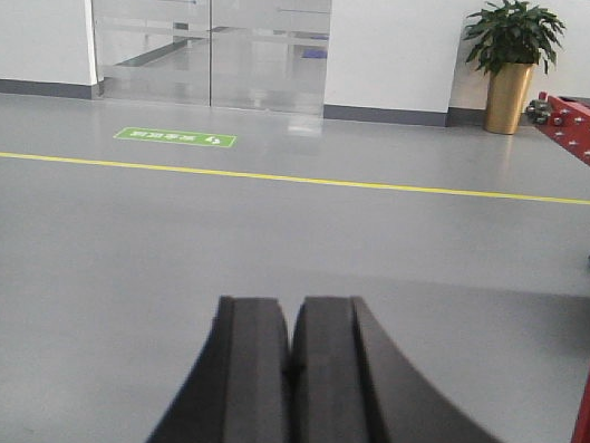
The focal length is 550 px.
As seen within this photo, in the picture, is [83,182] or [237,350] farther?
[83,182]

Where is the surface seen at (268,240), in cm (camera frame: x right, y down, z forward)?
(-10.6, 7.7, 220.8)

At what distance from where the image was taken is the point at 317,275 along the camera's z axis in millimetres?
1989

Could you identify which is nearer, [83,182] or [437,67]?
[83,182]

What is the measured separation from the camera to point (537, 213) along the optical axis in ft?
8.689

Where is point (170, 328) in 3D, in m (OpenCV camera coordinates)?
(-0.369, 0.318, 1.651)

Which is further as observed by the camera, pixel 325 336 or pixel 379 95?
pixel 379 95

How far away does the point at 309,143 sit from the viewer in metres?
3.502

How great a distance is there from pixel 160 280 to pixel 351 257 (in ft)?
2.375

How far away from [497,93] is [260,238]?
103.07 inches

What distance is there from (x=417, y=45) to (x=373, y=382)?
415.3 cm

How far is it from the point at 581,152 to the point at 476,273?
936 millimetres

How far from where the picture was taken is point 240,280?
6.285 ft

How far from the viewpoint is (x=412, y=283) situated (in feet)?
6.476

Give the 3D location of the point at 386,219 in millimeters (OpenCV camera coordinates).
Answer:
(413, -9, 2475)

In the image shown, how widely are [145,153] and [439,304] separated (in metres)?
1.953

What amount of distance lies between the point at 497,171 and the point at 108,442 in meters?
2.648

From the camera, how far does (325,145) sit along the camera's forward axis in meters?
3.473

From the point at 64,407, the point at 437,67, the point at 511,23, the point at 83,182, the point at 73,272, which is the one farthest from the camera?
the point at 437,67

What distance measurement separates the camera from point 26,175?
8.848ft

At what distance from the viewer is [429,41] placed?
3.926 m

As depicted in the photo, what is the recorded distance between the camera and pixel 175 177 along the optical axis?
2.785 meters

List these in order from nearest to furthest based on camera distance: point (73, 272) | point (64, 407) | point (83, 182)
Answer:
point (64, 407), point (73, 272), point (83, 182)
